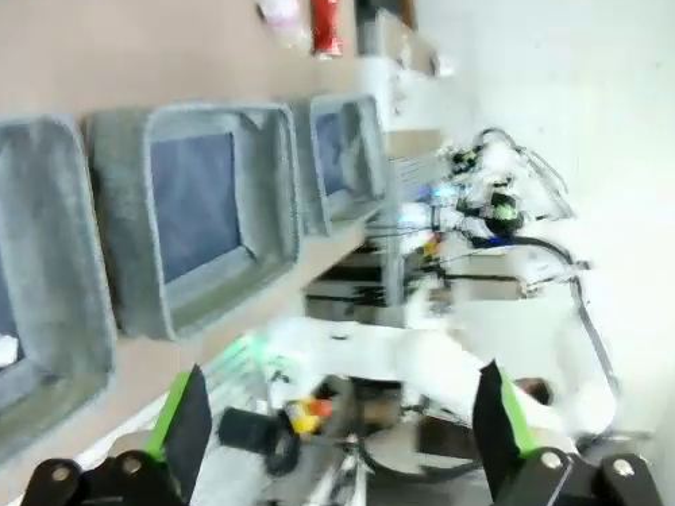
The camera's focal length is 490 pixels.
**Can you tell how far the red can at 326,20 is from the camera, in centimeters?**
80.8 cm

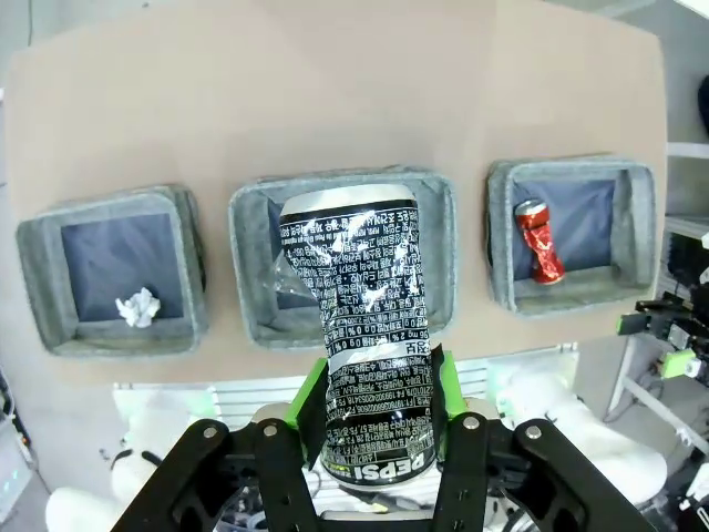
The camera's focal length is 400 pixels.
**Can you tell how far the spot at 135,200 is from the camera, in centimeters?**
44.7 cm

